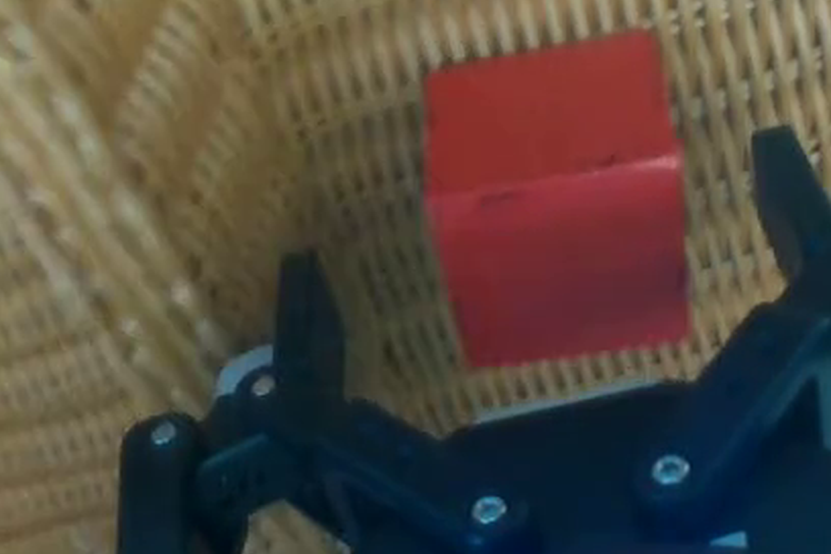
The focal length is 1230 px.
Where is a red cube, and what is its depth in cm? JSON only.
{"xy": [552, 184], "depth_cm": 24.2}
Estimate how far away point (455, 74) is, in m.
0.28
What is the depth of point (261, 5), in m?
0.27
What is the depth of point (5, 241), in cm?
32.5
